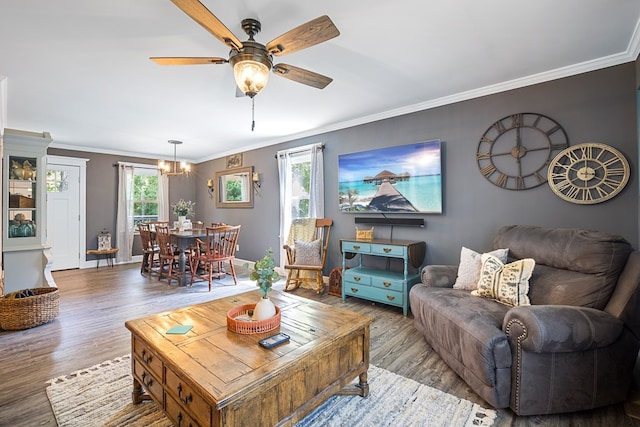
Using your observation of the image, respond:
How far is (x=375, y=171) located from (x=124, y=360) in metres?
3.33

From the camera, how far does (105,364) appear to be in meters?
2.31

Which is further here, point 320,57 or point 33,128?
point 33,128

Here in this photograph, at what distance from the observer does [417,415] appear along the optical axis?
5.72 feet

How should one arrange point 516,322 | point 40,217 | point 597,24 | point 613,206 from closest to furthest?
point 516,322, point 597,24, point 613,206, point 40,217

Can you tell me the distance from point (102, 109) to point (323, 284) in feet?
12.2

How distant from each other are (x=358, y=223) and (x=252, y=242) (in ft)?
8.66

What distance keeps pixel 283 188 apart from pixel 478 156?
3062 mm

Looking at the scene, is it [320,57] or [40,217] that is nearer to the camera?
[320,57]

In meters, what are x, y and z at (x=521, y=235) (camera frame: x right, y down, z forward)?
(1.79, 0.20, 2.62)

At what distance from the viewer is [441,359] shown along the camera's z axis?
93.9 inches

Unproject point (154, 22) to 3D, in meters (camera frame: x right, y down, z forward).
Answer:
(-1.13, -1.31, 2.02)

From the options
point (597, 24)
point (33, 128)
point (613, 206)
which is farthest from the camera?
point (33, 128)

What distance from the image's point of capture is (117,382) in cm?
208

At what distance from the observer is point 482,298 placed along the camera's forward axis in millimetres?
2371

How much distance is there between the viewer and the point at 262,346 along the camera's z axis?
1519 mm

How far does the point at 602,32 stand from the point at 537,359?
2.38 m

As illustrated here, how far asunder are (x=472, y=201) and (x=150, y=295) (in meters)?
4.35

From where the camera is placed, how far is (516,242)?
262cm

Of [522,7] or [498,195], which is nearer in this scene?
[522,7]

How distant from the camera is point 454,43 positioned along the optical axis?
230 centimetres

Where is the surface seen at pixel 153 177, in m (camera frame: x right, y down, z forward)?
(-3.93, -0.85, 6.96)

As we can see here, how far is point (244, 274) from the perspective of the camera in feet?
17.9
